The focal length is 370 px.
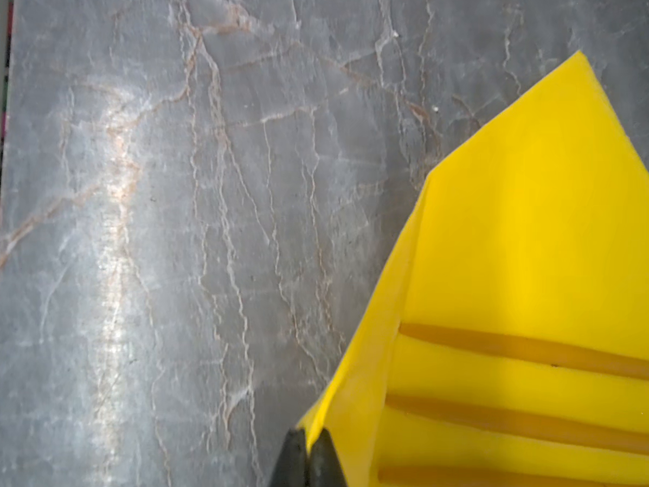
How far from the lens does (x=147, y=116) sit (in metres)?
0.135

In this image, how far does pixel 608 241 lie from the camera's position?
0.166 meters

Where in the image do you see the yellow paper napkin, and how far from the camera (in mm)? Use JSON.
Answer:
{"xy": [567, 238], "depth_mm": 162}

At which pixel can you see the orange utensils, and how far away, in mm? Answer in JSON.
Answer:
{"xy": [538, 428], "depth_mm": 154}

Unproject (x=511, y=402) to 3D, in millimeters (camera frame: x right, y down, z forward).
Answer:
(75, 60, 153)

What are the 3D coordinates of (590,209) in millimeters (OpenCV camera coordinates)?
(115, -14, 166)

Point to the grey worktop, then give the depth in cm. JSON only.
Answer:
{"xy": [199, 211], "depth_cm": 13.7}

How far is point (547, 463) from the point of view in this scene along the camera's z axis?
0.155m

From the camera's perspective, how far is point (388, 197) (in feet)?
0.499

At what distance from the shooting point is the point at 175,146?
137mm

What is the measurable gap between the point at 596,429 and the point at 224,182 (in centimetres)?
18.0

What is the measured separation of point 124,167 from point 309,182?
0.071 metres

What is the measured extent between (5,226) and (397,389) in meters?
0.155

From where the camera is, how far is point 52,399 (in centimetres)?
12.4

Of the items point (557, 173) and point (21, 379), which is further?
point (557, 173)

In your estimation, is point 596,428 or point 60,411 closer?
point 60,411

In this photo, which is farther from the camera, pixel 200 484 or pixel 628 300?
pixel 628 300

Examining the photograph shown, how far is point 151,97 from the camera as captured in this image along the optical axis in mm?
136

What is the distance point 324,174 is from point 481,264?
0.073 meters

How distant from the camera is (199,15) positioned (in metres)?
0.141
